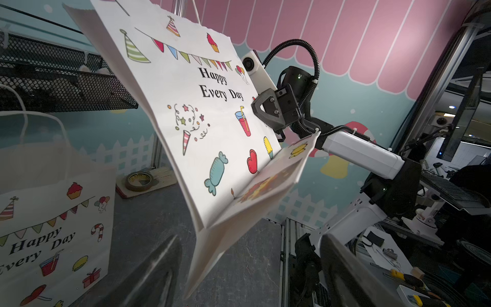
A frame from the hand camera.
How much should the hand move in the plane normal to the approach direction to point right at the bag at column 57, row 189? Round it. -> left by 28 cm; down by 8 cm
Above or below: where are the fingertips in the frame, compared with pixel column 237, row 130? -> below
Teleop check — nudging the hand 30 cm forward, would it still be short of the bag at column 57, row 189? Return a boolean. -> false
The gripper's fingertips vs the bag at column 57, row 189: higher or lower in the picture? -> lower
